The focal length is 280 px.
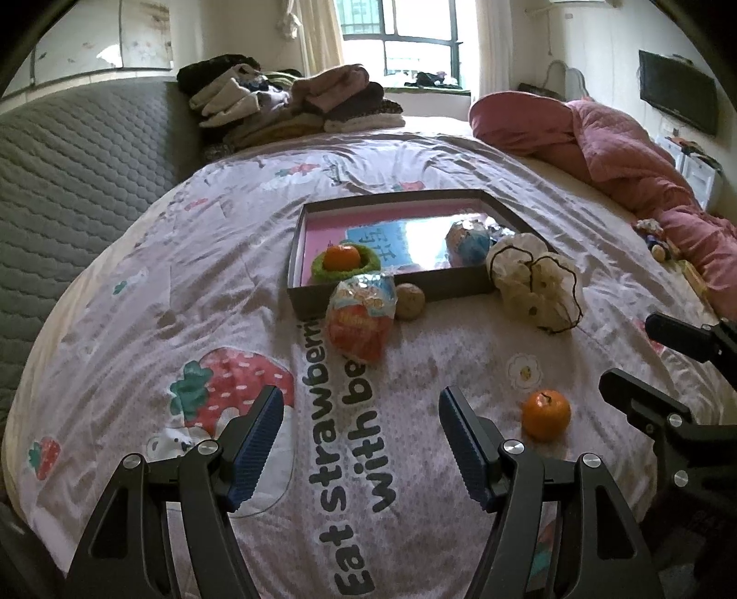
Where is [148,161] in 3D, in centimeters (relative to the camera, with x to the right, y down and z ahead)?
(-76.8, -54.7, 67.9)

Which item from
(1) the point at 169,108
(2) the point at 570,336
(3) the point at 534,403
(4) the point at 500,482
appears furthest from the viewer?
(1) the point at 169,108

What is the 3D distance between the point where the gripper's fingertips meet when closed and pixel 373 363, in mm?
93

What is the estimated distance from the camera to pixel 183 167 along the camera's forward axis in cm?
89.1

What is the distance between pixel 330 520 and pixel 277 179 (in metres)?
0.654

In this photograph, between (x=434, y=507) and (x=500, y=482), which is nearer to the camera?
(x=500, y=482)

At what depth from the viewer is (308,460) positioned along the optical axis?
17.1 cm

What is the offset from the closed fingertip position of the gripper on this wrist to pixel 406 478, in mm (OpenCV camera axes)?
(27, 69, 28)

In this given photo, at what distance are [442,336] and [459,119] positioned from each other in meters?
3.152

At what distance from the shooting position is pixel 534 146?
2.242ft

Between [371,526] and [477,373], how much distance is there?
13.8 cm

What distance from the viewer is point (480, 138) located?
79.7 cm

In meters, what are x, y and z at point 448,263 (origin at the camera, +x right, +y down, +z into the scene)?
(0.096, -0.060, 0.312)

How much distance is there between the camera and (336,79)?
0.938m

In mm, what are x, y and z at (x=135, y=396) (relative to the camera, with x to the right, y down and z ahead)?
(-211, 74, 192)

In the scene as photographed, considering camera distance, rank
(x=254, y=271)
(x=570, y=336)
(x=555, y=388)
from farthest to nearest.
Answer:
(x=254, y=271)
(x=570, y=336)
(x=555, y=388)

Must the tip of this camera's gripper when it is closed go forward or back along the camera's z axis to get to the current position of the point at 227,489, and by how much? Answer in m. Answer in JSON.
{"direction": "back", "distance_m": 0.070}

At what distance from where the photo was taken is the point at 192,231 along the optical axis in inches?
17.55

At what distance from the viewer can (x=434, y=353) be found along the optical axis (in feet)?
0.740

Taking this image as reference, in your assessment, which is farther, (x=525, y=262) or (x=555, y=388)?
(x=525, y=262)

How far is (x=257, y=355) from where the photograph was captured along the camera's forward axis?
0.775ft

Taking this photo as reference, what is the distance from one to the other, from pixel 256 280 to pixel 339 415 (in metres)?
0.203

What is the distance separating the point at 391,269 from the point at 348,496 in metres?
0.232

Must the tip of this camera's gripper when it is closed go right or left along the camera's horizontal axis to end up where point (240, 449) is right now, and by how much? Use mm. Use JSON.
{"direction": "left", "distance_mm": 37}

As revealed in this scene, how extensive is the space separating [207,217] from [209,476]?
1.825 feet

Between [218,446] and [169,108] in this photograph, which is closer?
[218,446]

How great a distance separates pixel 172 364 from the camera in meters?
0.225
